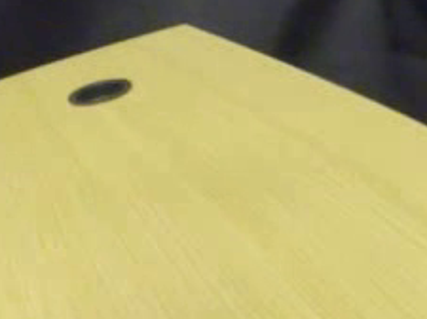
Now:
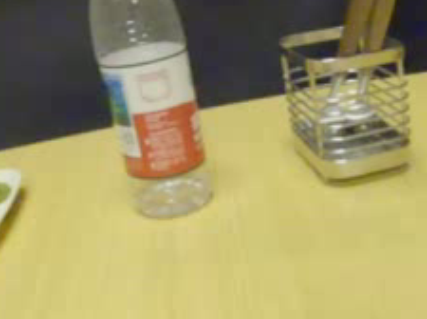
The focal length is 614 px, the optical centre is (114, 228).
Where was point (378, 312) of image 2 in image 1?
out of view
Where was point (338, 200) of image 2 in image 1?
out of view
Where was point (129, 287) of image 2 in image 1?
out of view
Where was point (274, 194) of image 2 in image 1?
out of view
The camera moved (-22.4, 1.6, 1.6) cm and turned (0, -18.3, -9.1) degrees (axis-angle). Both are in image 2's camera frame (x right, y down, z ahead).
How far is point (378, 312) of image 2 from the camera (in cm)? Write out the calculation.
Match in image 1: out of view, so can't triangulate
Estimated depth ~ 29.9 cm
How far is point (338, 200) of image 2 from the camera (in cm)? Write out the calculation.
Match in image 1: out of view, so can't triangulate
Estimated depth ~ 43.0 cm
